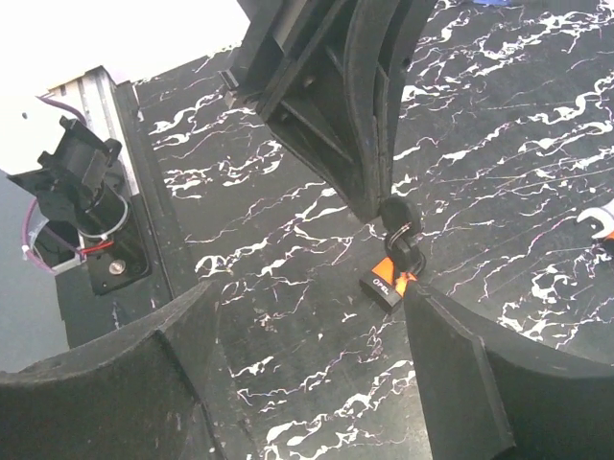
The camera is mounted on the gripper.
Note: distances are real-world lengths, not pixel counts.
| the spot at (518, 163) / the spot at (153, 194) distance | 0.46 meters. |
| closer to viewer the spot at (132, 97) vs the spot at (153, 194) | The spot at (153, 194). |
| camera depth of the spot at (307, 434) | 0.38 meters. |
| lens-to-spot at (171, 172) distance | 0.57 meters. |
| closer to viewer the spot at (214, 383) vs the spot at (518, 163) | The spot at (214, 383). |
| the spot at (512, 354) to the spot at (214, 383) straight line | 0.39 meters. |
